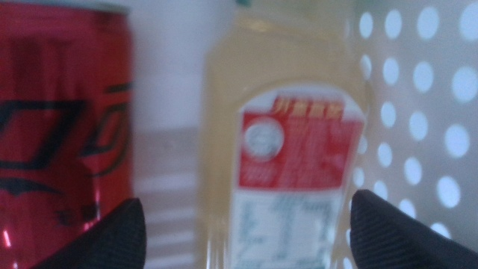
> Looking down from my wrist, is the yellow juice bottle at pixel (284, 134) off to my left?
No.
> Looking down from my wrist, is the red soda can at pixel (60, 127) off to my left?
Yes.
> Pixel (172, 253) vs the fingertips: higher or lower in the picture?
Lower.
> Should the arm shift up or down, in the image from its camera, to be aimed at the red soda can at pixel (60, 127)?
Up.
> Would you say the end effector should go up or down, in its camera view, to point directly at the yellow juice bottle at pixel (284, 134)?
Up.
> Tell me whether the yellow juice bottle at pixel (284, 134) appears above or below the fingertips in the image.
Above.
